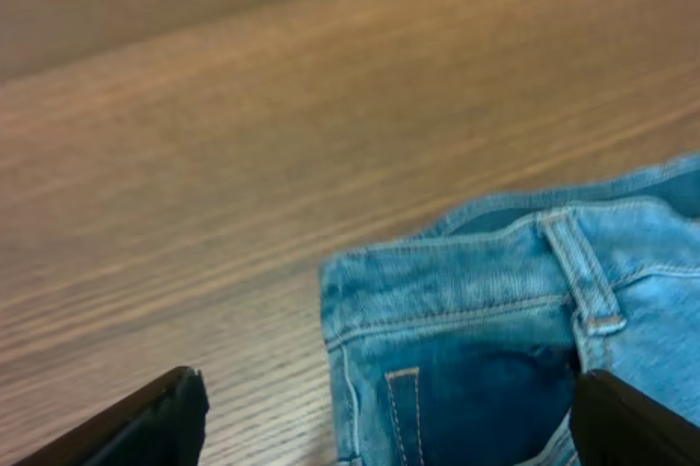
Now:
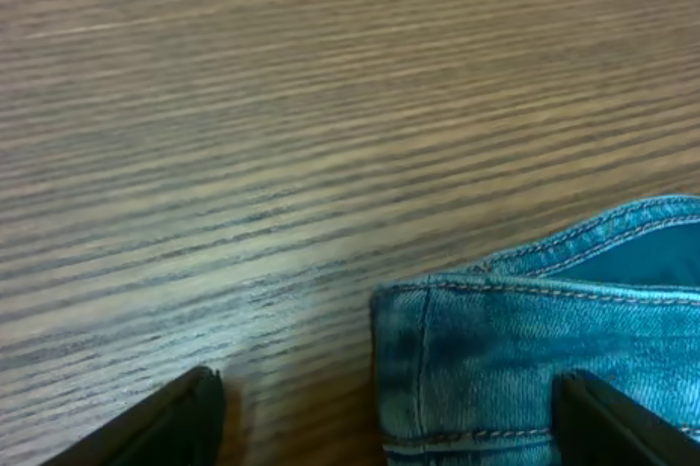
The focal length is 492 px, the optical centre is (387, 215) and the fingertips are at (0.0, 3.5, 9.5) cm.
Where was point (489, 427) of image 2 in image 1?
[368, 322]
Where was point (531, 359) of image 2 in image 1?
[390, 286]
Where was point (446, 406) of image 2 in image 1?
[348, 315]
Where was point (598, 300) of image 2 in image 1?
[421, 250]
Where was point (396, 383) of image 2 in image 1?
[327, 312]
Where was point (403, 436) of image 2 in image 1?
[331, 337]
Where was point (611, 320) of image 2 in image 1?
[430, 259]
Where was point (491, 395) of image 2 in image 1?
[369, 306]
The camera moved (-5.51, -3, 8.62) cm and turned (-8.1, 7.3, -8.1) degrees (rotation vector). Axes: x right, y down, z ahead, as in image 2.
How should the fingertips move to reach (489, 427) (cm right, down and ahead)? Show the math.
In image 1: (368, 322)
Lens distortion: small
Corrected for the turn = (368, 322) rotated by (8.1, -7.3, 8.1) degrees = (296, 244)
Parallax in x = 296 − 489 = -193 px
Pixels from centre = 296 − 387 = -91 px
Depth = (focal length × move right − pixels from centre × move ahead) ÷ parallax = (492 × (-5.51) − (-91) × 8.62) ÷ (-193) = (-2710.92 − (-784.42)) ÷ (-193) = -1926.5 ÷ (-193) = 10.0 cm
Right of the camera = (x − centre x) × depth ÷ focal length = (489 − 387) × 10.0 ÷ 492 = 2.1 cm
Down from the camera = (y − centre y) × depth ÷ focal length = (427 − 215) × 10.0 ÷ 492 = 4.3 cm
Offset = (right, down, depth) − fingertips = (2.1, 4.3, 10.0) − (0.0, 3.5, 9.5) = (2.1, 0.8, 0.5) cm
Between the fingers? maybe
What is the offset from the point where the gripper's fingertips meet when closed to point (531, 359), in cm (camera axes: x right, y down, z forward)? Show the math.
In image 1: (390, 286)
Lens distortion: small
Corrected for the turn = (390, 286) rotated by (8.1, -7.3, 8.1) degrees = (322, 212)
Parallax in x = 322 − 531 = -209 px
Pixels from centre = 322 − 387 = -65 px
Depth = (focal length × move right − pixels from centre × move ahead) ÷ parallax = (492 × (-5.51) − (-65) × 8.62) ÷ (-209) = (-2710.92 − (-560.3)) ÷ (-209) = -2150.62 ÷ (-209) = 10.3 cm
Right of the camera = (x − centre x) × depth ÷ focal length = (531 − 387) × 10.3 ÷ 492 = 3.0 cm
Down from the camera = (y − centre y) × depth ÷ focal length = (359 − 215) × 10.3 ÷ 492 = 3.0 cm
Offset = (right, down, depth) − fingertips = (3.0, 3.0, 10.3) − (0.0, 3.5, 9.5) = (3.0, -0.5, 0.8) cm
Between the fingers? maybe
